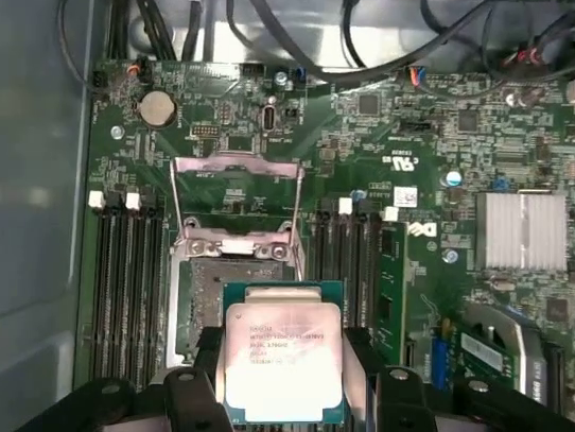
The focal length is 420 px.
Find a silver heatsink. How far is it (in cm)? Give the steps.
Position in the image: (523, 225)
Edges: (477, 231), (565, 231)
Apparent span = 565 − 477 = 88 px
Actual span ≈ 4.7 cm
Depth = focal length × actual span ÷ apparent span = 420 × 4.7 ÷ 88 = 22.4 cm
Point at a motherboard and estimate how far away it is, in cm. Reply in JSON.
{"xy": [452, 217], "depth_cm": 23.8}
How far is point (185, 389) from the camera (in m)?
0.102
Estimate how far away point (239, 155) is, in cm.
24.2
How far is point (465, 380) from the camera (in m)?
0.108
